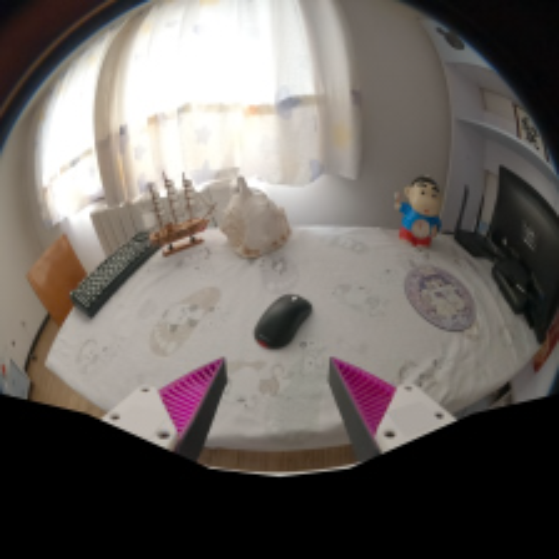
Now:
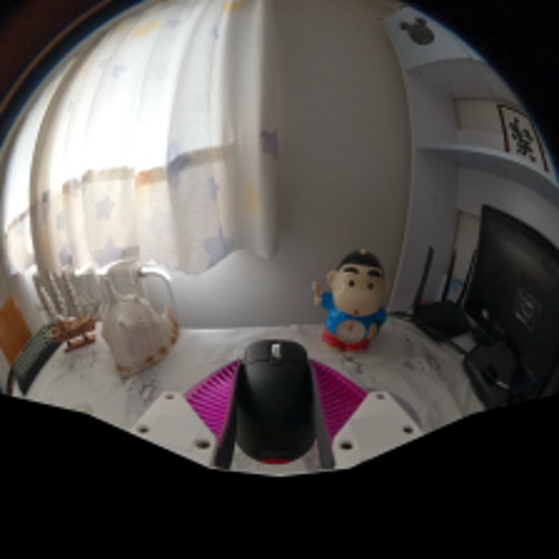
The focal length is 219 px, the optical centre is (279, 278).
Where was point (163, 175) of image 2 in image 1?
[271, 111]
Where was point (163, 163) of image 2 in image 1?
[272, 101]
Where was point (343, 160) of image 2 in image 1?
[403, 118]
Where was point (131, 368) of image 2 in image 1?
[259, 249]
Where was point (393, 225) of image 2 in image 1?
[438, 170]
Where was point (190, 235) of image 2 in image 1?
[300, 155]
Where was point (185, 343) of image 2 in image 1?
[298, 234]
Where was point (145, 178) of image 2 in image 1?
[255, 111]
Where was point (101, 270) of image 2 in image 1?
[197, 187]
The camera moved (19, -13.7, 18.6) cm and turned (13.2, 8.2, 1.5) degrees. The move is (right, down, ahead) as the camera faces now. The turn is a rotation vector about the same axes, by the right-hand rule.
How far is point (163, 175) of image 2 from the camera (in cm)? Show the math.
Match in image 1: (271, 111)
Lens distortion: too large to triangulate
Depth ≈ 47.9 cm
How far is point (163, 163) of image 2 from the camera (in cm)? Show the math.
Match in image 1: (272, 101)
Lens distortion: too large to triangulate
Depth ≈ 46.5 cm
